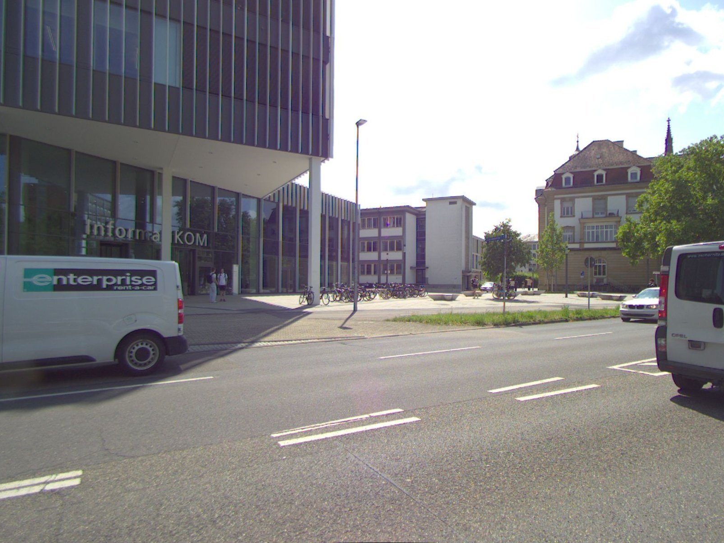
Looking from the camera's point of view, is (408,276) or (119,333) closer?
(119,333)

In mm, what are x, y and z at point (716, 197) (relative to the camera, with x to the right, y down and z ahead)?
(32922, -6582, 39715)

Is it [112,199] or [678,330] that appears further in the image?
[112,199]

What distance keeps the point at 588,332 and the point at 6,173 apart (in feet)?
88.0

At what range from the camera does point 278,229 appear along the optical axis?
133 ft

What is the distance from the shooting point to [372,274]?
63753 millimetres

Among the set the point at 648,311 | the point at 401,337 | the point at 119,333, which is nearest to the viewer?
the point at 648,311

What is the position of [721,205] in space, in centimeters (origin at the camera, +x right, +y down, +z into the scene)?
(3316, -590, 3942)

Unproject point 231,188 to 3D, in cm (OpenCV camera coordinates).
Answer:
(-1021, -626, 3570)

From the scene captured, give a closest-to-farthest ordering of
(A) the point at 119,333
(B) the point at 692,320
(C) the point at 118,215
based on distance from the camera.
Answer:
(B) the point at 692,320, (A) the point at 119,333, (C) the point at 118,215

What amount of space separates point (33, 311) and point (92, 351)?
95 centimetres

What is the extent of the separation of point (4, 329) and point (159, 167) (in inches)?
964

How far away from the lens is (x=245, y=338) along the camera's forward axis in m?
11.6

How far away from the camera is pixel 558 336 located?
11313 mm

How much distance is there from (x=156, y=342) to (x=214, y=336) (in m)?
0.92

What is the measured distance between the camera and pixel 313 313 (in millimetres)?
17646

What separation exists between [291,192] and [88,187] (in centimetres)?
1591

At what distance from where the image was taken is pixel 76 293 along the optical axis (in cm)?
703

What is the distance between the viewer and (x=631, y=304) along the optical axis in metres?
18.2

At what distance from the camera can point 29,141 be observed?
80.5 ft

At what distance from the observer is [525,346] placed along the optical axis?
926 centimetres

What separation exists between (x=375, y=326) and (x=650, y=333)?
30.1 ft
